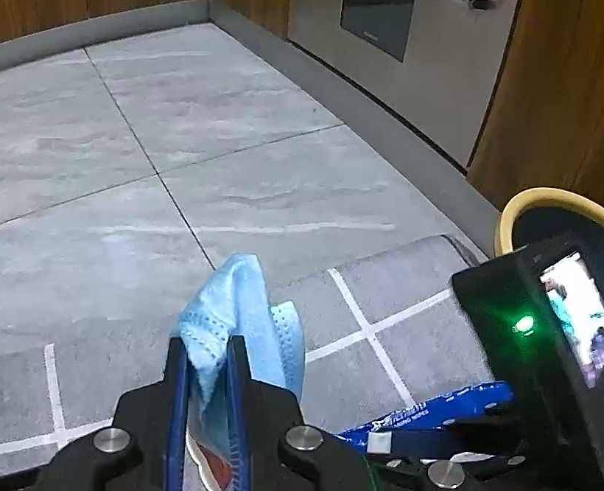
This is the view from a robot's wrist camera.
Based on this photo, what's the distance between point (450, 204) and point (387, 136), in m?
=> approximately 0.199 metres
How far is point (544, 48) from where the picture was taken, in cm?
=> approximately 52.5 centimetres
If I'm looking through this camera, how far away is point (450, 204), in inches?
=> approximately 32.0 inches
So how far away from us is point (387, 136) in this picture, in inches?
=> approximately 35.7 inches
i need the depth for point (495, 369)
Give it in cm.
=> approximately 13.1 centimetres
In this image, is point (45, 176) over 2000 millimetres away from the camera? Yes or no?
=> no
